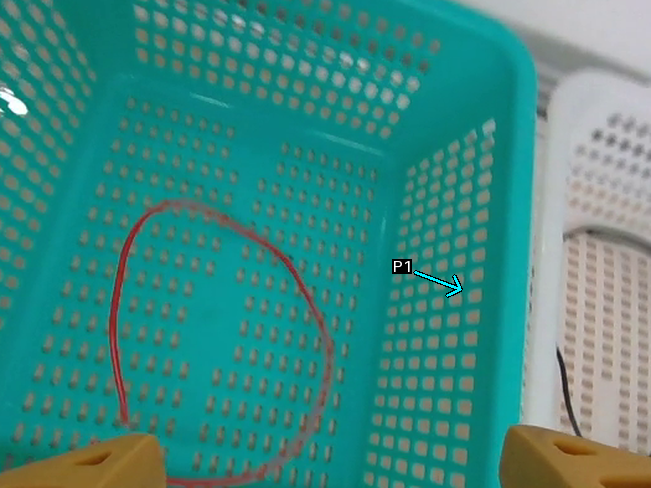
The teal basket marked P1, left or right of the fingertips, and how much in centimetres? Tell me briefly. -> I'd say 6.7 centimeters right.
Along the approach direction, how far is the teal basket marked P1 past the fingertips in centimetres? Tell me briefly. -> Estimated 14.6 centimeters.
